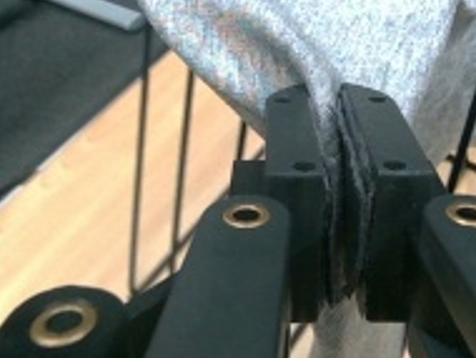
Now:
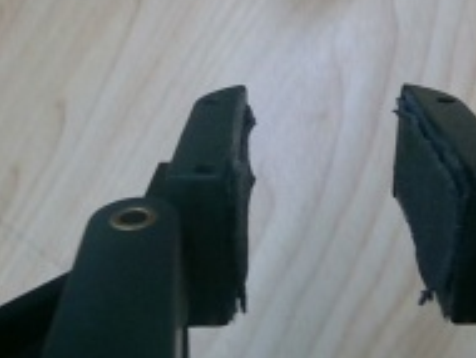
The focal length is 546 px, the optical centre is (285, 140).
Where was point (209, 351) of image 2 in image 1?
out of view
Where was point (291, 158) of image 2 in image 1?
out of view
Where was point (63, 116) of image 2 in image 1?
out of view
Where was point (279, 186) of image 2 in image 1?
out of view
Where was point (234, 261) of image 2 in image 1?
on the gripper
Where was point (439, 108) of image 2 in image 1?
on the gripper
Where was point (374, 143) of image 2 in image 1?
out of view
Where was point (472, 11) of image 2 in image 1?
out of view
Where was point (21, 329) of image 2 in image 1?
on the gripper
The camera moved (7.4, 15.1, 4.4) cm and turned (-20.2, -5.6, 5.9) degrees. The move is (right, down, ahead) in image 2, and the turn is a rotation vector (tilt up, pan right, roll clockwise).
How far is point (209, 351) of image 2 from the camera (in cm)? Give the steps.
In image 1: out of view, so can't triangulate
Depth by eye: about 18.2 cm
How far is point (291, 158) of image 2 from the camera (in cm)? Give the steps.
In image 1: out of view, so can't triangulate
Depth by eye: about 19.9 cm
